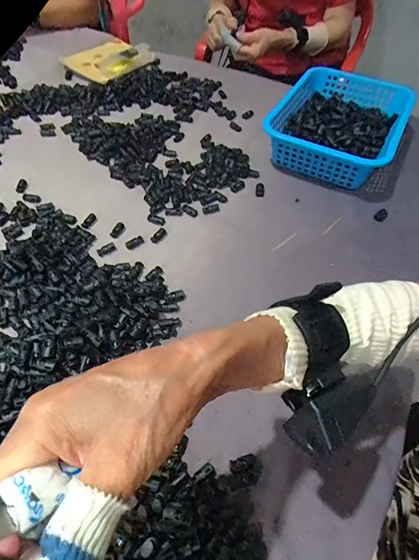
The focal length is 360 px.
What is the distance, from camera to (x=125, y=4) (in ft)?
4.124

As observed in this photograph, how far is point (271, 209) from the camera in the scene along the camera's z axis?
61.3 centimetres

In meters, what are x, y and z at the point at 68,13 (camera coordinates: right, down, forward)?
(-0.378, -0.714, 0.970)

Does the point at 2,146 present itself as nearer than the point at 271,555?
No

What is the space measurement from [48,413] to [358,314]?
0.206m

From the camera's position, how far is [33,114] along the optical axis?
0.771 metres

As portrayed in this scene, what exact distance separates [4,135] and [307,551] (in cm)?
83.3

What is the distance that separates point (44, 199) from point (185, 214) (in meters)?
0.247

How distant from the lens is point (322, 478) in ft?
1.198

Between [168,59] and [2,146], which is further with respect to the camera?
[168,59]

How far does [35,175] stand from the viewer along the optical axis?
653mm

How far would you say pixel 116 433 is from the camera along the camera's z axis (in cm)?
15.1

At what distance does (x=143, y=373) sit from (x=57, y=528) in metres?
0.065

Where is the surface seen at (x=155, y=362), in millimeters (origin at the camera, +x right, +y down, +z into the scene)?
(-26, 40, 175)

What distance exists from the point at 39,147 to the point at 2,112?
148 mm

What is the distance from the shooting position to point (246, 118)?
787mm

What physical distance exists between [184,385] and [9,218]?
53.7 centimetres

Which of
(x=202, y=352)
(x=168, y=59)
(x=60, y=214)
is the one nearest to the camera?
(x=202, y=352)

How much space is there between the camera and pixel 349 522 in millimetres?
347

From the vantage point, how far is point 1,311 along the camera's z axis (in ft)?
1.543

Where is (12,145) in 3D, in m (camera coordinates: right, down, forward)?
(-0.389, -0.265, 0.713)

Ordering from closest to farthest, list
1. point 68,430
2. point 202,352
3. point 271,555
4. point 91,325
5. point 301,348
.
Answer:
1. point 68,430
2. point 202,352
3. point 301,348
4. point 271,555
5. point 91,325

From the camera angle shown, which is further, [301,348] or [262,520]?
[262,520]
